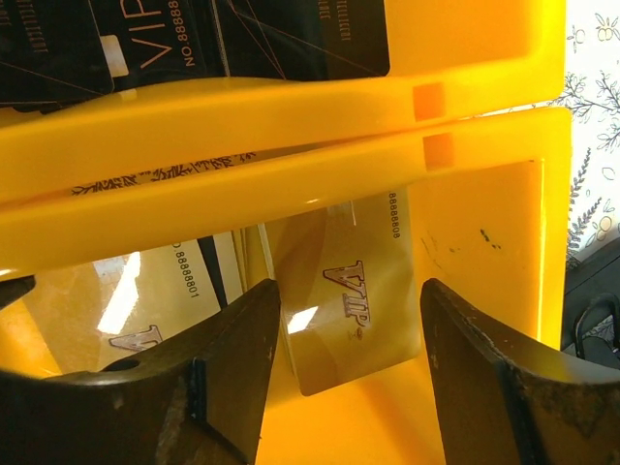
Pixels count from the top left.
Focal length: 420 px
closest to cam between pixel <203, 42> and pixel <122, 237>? pixel <122, 237>
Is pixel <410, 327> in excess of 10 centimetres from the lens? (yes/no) Yes.
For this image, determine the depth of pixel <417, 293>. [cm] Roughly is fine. 17
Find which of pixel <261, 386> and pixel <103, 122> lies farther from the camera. pixel <261, 386>
